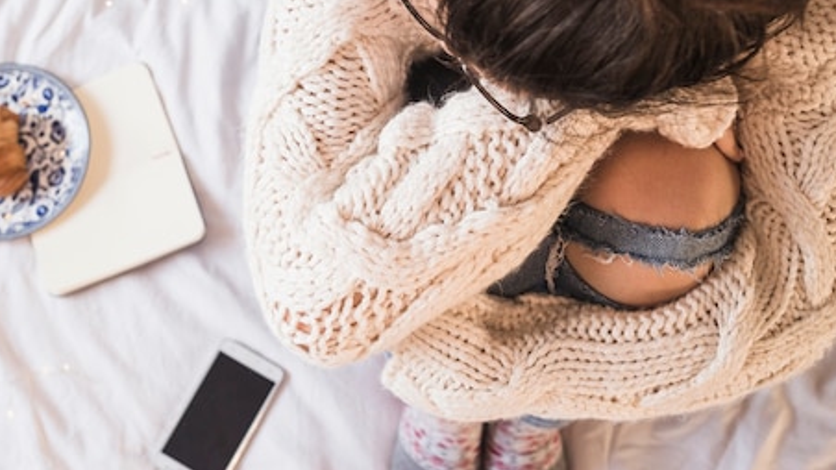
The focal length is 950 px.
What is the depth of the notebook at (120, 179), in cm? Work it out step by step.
Edges: (76, 88), (142, 266)
Actual size ≈ 19.2 cm
Size in the image = √((142 - 76)² + (266 - 88)²) = 190 px
Depth = focal length · actual size / size in the image = 950 · 19.2 / 190 = 96.0 cm
